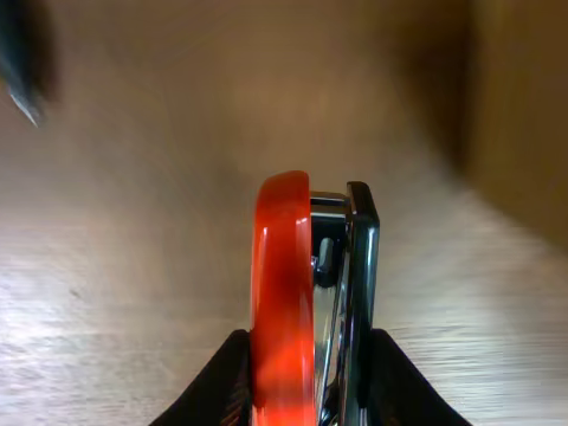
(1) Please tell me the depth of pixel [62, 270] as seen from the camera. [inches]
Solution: 5.8 inches
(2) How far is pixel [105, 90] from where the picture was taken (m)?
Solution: 0.127 meters
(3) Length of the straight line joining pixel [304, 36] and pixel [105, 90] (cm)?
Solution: 6.6 centimeters
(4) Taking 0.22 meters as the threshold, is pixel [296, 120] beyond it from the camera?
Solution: nope
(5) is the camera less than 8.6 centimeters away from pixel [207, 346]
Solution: nope
